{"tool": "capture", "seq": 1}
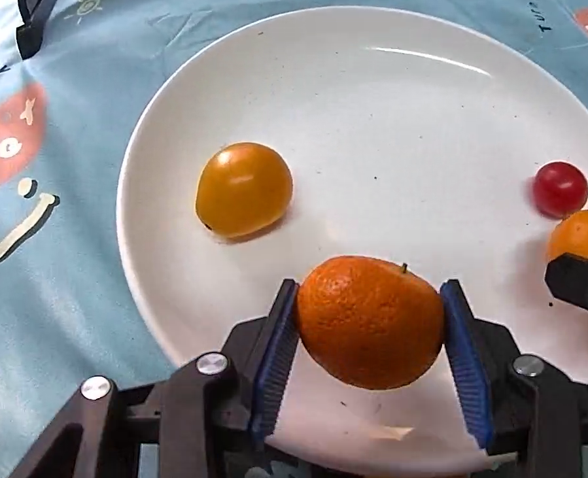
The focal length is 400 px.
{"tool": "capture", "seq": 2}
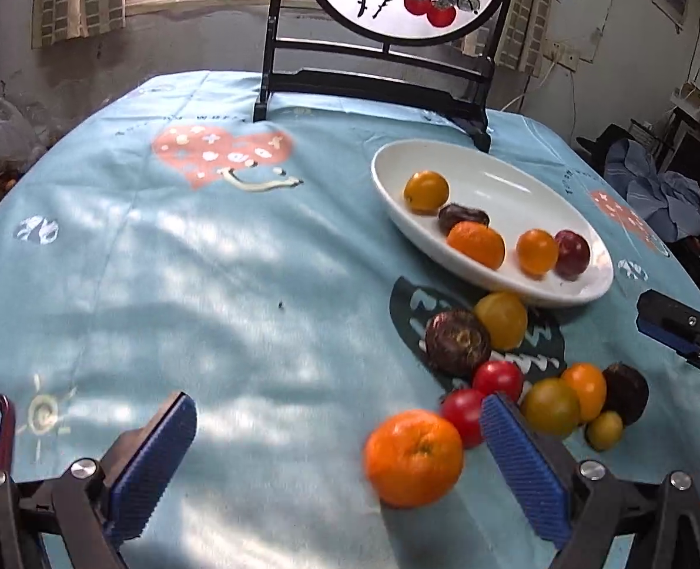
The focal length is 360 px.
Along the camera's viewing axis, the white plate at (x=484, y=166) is 40cm out.
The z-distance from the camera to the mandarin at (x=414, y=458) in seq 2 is 14cm.
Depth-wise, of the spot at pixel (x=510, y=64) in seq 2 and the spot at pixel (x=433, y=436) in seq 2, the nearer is the spot at pixel (x=433, y=436) in seq 2.
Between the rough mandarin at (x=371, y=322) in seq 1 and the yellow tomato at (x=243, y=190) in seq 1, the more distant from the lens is the yellow tomato.
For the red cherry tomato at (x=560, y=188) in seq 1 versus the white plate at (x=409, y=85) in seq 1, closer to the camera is the red cherry tomato.
